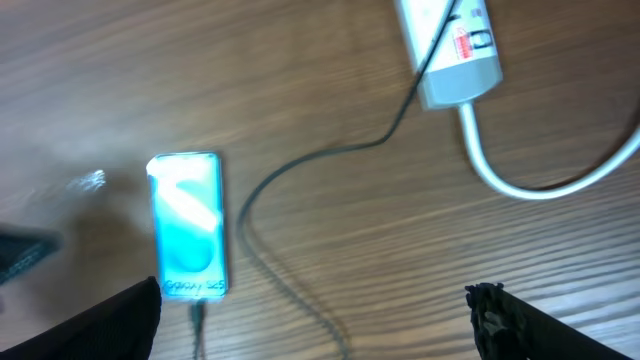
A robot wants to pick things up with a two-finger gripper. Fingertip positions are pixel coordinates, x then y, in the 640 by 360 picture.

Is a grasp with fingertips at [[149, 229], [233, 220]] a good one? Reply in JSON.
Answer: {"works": true}

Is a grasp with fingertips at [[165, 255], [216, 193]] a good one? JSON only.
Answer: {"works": false, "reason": "too_narrow"}

